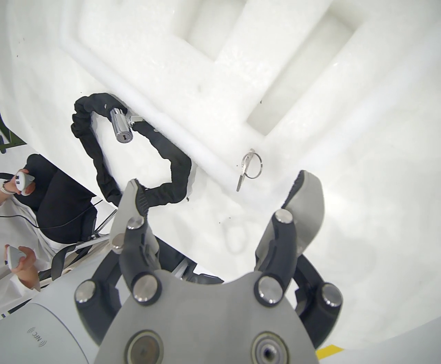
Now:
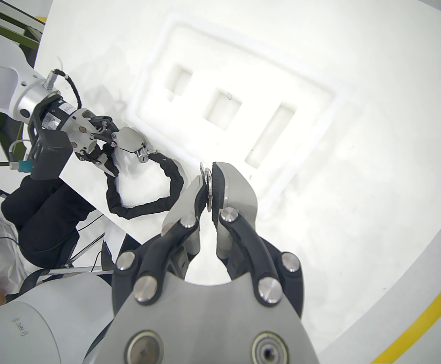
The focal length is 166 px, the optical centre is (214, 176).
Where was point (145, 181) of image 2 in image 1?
[140, 161]
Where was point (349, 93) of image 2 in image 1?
out of view
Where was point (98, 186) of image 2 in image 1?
[89, 170]
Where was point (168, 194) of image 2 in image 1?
[172, 178]
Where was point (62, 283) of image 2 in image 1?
[78, 274]
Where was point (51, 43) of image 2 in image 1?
out of view
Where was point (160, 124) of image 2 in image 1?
[137, 71]
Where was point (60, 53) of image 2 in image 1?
out of view
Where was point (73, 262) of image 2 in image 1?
[99, 232]
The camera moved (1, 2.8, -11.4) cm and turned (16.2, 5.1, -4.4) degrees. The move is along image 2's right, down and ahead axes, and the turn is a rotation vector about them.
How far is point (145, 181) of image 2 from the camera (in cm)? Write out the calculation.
In image 1: (140, 161)
Lens distortion: small
Corrected for the turn = (140, 161) rotated by (-16.2, -5.1, 4.4) degrees = (120, 202)
Disparity in x = 120 − 145 = -25 px
Pixels from centre = 120 − 214 = -94 px
Depth = (focal length × move right − pixels from centre × move ahead) ÷ disparity = (166 × 1 − (-94) × (-11.4)) ÷ (-25) = (166 − 1071.6) ÷ (-25) = -905.6 ÷ (-25) = 36.2 cm
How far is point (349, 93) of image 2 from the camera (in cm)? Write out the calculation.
In image 1: out of view, so can't triangulate
Depth ≈ 19.4 cm
